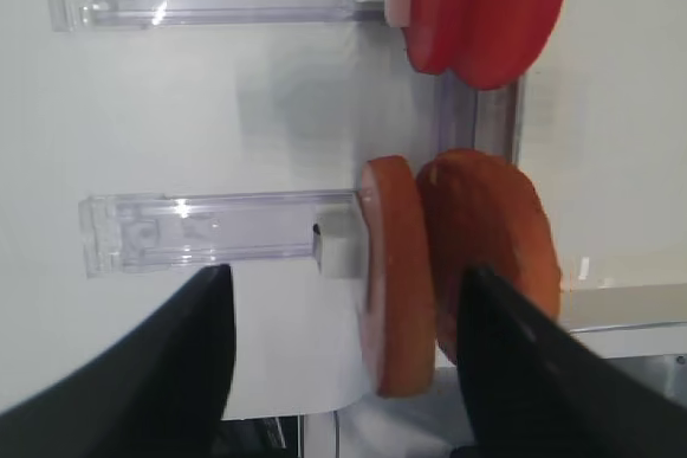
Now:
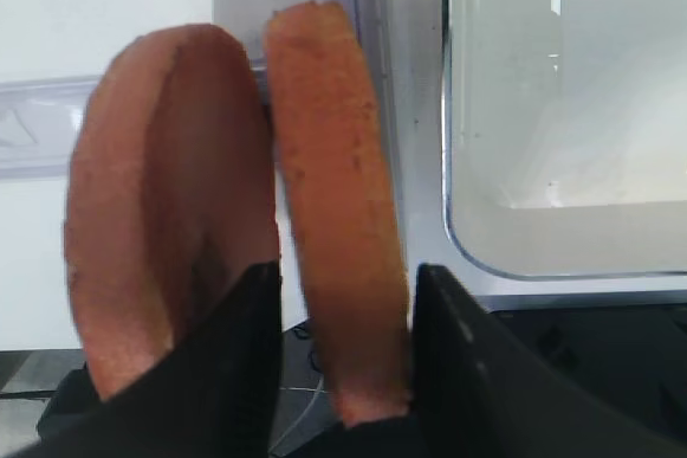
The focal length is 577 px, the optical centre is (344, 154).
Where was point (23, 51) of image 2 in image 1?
[240, 175]
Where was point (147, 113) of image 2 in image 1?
[415, 188]
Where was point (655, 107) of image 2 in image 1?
[612, 222]
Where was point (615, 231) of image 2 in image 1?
[597, 303]
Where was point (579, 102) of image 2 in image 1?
[571, 218]
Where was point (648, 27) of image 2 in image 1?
[605, 175]
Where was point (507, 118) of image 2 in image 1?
hidden
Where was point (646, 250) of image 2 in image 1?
[618, 313]
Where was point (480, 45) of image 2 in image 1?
hidden
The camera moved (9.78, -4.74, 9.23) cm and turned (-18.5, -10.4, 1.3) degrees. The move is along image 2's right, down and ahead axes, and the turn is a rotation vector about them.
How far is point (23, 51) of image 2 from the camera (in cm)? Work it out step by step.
Match in image 1: (240, 175)
Lens distortion: small
Corrected for the turn = (240, 175) rotated by (18.5, 10.4, -1.3) degrees = (343, -14)
Parallax in x = 343 - 23 = 320 px
Pixels from centre = 343 - 344 = -1 px
Depth = (focal length * move right - pixels from centre * move ahead) / parallax = (577 * 9.78 - (-1) * 9.23) / 320 = (5643.06 - (-9.23)) / 320 = 5652.29 / 320 = 17.7 cm
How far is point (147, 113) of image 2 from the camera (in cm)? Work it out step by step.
Match in image 1: (415, 188)
Lens distortion: small
Corrected for the turn = (415, 188) rotated by (18.5, 10.4, -1.3) degrees = (529, -8)
Parallax in x = 529 - 147 = 382 px
Pixels from centre = 529 - 344 = 185 px
Depth = (focal length * move right - pixels from centre * move ahead) / parallax = (577 * 9.78 - 185 * 9.23) / 382 = (5643.06 - 1707.55) / 382 = 3935.51 / 382 = 10.3 cm
